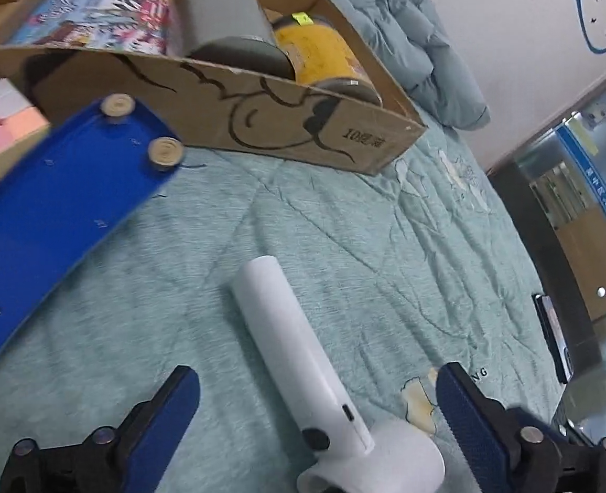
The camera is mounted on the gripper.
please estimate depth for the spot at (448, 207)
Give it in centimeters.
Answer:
~40.6 centimeters.
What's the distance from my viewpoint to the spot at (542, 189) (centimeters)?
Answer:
~205.5 centimeters.
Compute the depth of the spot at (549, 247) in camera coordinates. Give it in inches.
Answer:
~79.4 inches.
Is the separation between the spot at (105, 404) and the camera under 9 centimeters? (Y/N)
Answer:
N.
